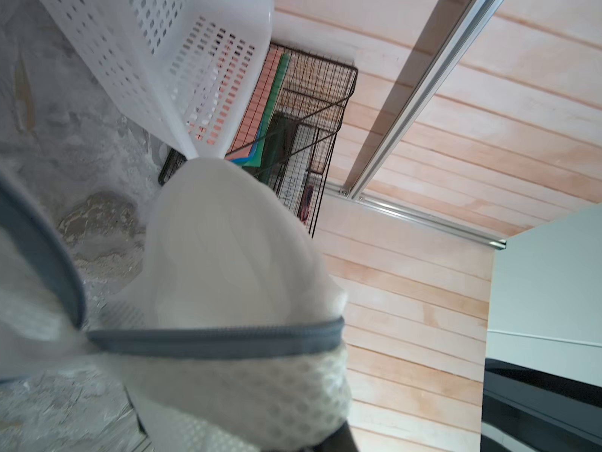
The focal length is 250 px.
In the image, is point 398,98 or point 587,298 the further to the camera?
point 587,298

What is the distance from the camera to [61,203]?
0.239 meters

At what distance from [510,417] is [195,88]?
2.040 meters

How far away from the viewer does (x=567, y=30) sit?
0.344 metres

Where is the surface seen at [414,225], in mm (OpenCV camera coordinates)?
(408, 1, 901)

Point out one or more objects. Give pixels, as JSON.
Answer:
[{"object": "laundry bag", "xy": [226, 242]}]

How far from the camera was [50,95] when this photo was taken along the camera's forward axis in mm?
208

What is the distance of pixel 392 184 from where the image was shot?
30.58 inches

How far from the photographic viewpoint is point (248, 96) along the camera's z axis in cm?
34.2

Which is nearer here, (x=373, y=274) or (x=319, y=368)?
(x=319, y=368)

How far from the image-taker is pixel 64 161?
23.2 centimetres

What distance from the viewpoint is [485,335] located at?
82.7 centimetres

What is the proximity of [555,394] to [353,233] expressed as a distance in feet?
4.249

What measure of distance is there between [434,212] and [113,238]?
2.903 feet

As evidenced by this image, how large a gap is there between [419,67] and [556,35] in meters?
0.178

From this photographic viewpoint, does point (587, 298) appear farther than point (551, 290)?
No

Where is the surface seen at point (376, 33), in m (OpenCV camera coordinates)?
(0.121, -0.289, 0.410)

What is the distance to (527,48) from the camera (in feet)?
1.227
